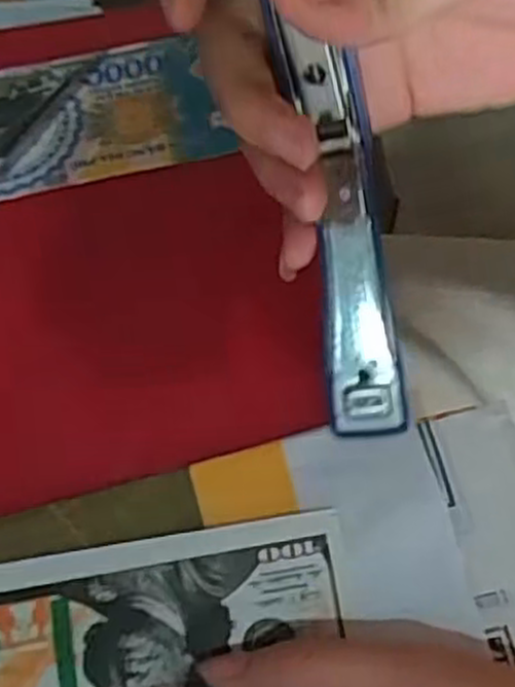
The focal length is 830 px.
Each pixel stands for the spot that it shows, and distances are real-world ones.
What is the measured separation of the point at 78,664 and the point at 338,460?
0.095 m

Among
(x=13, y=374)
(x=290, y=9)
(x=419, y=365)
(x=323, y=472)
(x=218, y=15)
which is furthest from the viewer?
(x=419, y=365)

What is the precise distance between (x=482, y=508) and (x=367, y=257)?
0.084 metres

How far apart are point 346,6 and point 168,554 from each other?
15.3cm

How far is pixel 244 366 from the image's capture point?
27.3 centimetres

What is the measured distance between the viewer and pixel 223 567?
23.5 centimetres

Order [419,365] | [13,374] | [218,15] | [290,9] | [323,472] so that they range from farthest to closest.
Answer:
1. [419,365]
2. [13,374]
3. [323,472]
4. [218,15]
5. [290,9]

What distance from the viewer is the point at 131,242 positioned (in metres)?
0.300

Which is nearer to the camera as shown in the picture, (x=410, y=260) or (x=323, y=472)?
(x=323, y=472)

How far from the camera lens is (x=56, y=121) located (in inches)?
12.71

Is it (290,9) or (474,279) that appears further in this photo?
(474,279)

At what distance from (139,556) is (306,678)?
2.42 inches

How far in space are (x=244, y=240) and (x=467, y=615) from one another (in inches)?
5.69

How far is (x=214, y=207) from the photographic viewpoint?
300 millimetres

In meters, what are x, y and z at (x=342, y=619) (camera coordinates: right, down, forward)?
(0.025, 0.079, 0.231)

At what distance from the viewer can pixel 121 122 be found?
0.321 m

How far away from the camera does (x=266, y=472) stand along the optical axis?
0.819ft

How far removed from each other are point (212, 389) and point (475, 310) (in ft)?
0.483

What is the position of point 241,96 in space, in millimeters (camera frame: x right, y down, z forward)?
(-4, -62, 212)

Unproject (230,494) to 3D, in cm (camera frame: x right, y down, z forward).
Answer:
(-0.8, 4.5, 24.6)

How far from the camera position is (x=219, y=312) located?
28.3cm

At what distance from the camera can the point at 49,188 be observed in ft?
1.019

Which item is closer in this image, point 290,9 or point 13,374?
point 290,9
